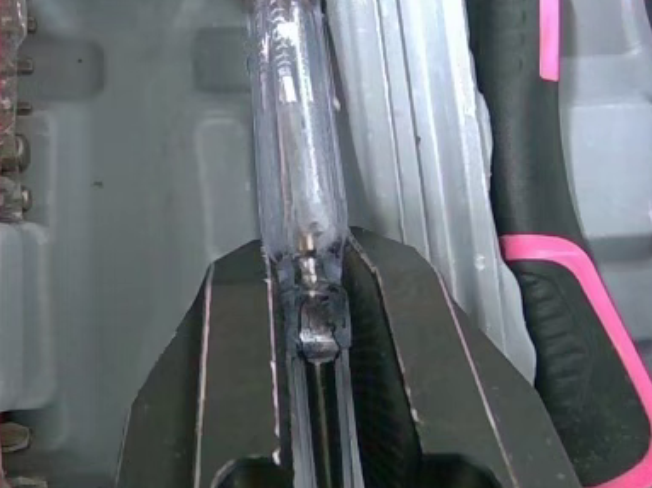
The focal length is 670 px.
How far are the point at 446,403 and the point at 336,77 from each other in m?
0.062

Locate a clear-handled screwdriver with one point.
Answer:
[291, 116]

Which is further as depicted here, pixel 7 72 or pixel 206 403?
pixel 7 72

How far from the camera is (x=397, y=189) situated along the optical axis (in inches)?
4.29

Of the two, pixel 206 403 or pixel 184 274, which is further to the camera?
pixel 184 274

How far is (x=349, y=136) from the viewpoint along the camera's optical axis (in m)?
0.109

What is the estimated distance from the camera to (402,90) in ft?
0.366

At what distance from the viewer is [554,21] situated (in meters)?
0.116

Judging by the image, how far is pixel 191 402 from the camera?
0.063 meters

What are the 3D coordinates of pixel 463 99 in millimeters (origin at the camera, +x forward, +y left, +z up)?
(111, -22, 24)

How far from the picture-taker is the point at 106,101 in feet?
0.354

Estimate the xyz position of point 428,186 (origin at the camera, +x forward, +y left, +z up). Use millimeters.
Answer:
(110, -16, 9)

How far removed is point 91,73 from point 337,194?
48 millimetres

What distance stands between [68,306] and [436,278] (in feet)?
0.187

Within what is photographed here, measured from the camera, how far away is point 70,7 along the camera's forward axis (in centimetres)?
10.8

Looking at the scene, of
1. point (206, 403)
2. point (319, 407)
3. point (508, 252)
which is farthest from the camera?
point (508, 252)

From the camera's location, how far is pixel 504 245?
0.111 meters

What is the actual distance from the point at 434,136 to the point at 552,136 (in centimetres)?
2.0
